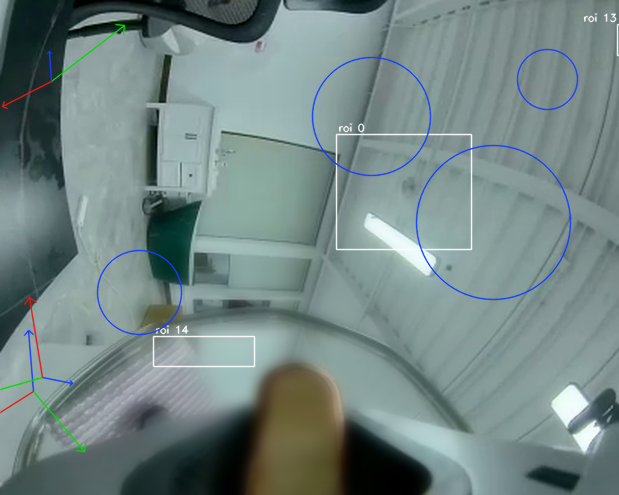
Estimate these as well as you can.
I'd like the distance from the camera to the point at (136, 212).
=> 214 cm
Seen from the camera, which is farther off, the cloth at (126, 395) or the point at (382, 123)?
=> the point at (382, 123)
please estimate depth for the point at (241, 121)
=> 285 cm
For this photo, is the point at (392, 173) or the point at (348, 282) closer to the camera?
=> the point at (392, 173)
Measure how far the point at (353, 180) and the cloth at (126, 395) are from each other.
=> 368 cm
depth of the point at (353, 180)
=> 352 cm
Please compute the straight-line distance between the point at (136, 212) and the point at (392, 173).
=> 303 cm
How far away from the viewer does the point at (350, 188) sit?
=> 355 cm
